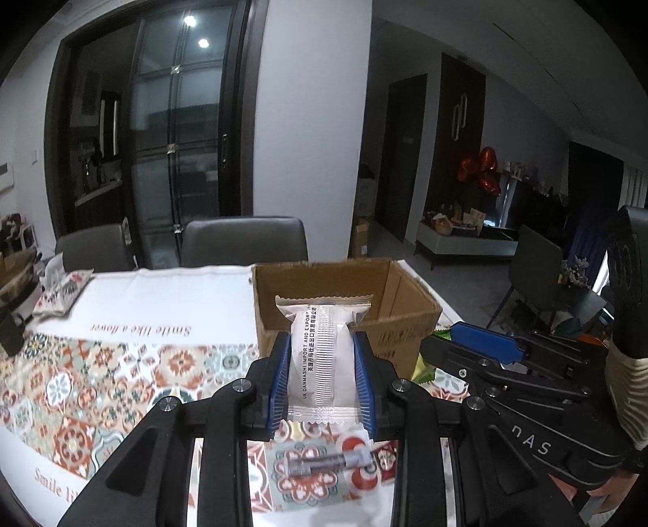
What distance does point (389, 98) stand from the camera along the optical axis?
278.2 cm

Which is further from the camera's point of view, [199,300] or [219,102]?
[219,102]

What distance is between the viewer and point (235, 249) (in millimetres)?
690

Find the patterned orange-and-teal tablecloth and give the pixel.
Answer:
[81, 389]

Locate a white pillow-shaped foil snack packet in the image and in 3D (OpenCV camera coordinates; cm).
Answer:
(322, 349), at (0.1, 3.4, 11.2)

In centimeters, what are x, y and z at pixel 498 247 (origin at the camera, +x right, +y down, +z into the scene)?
(210.4, -34.0, 239.9)

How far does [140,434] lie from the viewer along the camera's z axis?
0.158 feet

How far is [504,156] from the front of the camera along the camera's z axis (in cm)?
219.9

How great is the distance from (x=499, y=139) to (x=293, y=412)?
338.8cm

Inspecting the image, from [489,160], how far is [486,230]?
2.768 feet

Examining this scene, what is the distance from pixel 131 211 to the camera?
121.3 centimetres

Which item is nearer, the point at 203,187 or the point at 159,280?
the point at 159,280

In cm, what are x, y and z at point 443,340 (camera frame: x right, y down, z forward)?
(7.3, 3.9, 13.3)

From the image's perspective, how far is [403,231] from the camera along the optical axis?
2911 mm

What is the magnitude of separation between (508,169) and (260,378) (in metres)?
3.419

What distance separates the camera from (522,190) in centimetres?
244.7

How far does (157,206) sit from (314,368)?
63.84 inches

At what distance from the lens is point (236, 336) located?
1.431 feet

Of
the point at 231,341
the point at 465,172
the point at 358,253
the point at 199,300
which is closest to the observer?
the point at 231,341
